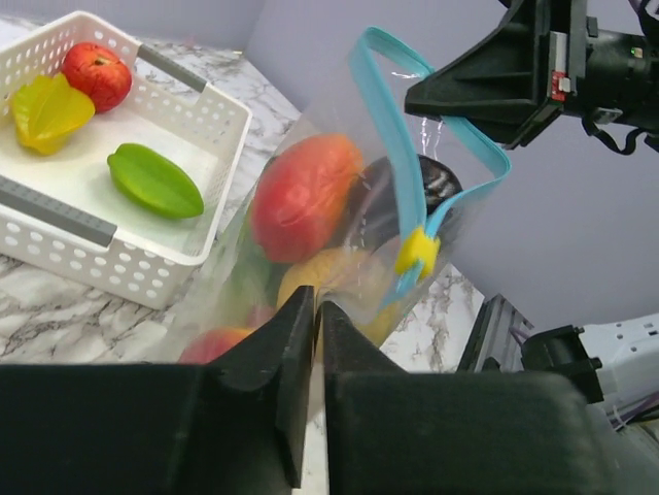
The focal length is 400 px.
If I drew a straight line from the surface at (x=437, y=356) to the surface at (x=312, y=42), how long would it be? Tell me briefly.

Just about 0.641m.

Can you measure the surface at (x=499, y=340) to the surface at (x=507, y=305)? Tell me briefly.

Approximately 0.134m.

Please identify which of the surface at (x=312, y=42) and the surface at (x=47, y=340) is nearest the camera. Tell me briefly.

The surface at (x=47, y=340) is nearer.

Depth reading at the surface at (x=97, y=28)? Tell me briefly.

The surface at (x=97, y=28) sits about 0.440m away.

I'd like the distance from the camera to the surface at (x=499, y=340). Tell me briefly.

Looks like 0.686m.

What's the depth to the surface at (x=507, y=305)? Tell me briefly.

Roughly 0.797m from the viewpoint.

What distance separates the surface at (x=437, y=356) from the camera? Tell me briefly.

Maybe 0.550m.

Does the surface at (x=173, y=211) lie beyond 0.6m of the camera? Answer yes or no.

No.

